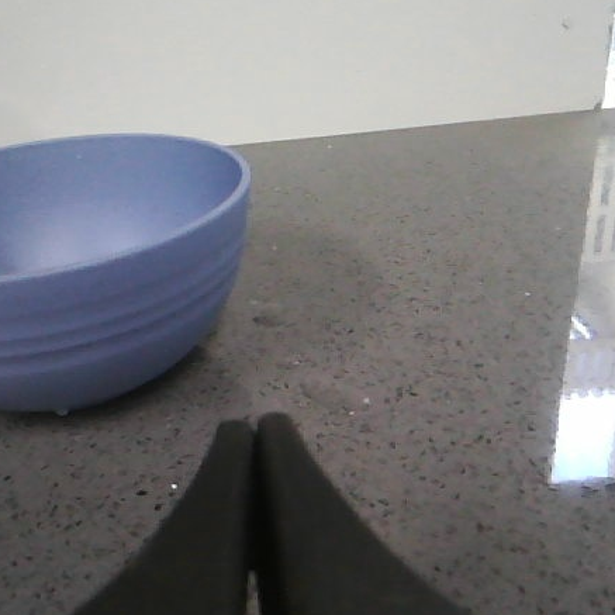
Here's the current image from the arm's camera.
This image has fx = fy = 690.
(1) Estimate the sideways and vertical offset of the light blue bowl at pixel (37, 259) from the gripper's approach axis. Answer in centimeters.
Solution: Aligning the claw with the light blue bowl at pixel (37, 259) in the gripper's own frame takes 10.0cm left and 3.1cm down.
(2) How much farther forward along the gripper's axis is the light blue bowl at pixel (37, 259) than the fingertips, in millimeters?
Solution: The forward distance from the fingertips along the approach axis to the light blue bowl at pixel (37, 259) is 202mm.
